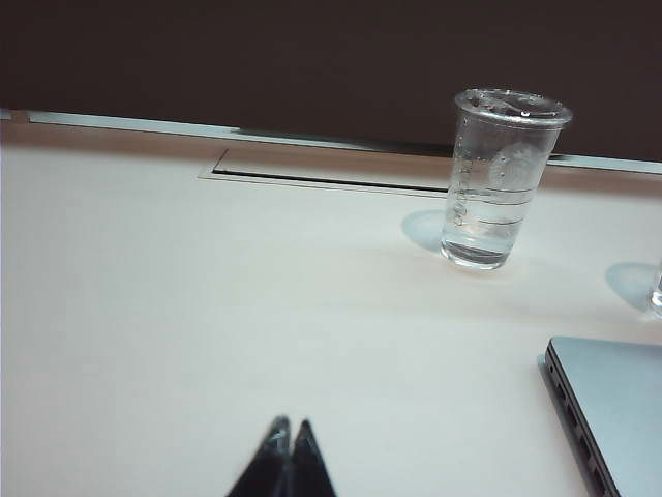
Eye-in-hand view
How far are the pincers' tips from the laptop @ (x=607, y=382)?
(a) 20 inches
(b) 11 inches
(c) 6 inches
Answer: (b)
